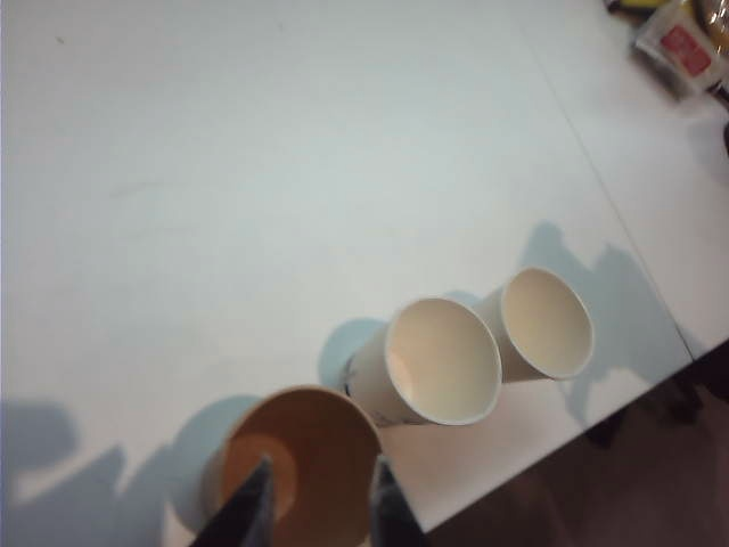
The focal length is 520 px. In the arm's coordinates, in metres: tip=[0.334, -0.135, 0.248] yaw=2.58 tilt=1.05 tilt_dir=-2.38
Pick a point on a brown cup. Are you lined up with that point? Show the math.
Brown cup: at (302, 462)
Spot straight below the gripper: (188, 524)
Offset right in the image ~ 0.056 m
Offset up in the image ~ 0.034 m
Image right, in the arm's axes = (cos(yaw), sin(yaw)) = (cos(2.58), sin(2.58)) = (-0.846, 0.533)
Image up, in the arm's axes = (-sin(yaw), cos(yaw)) = (-0.533, -0.846)
Move = offset right * image right + offset up * image up = 0.056 * (-0.846, 0.533) + 0.034 * (-0.533, -0.846) = (-0.065, 0.001) m
Target = tip + move = (0.334, -0.135) + (-0.065, 0.001) = (0.269, -0.134) m
Distance to move = sqrt((-0.065)**2 + 0.001**2) = 0.065 m
Lined up (within 0.02 m)? 0.065 >= 0.02, so no
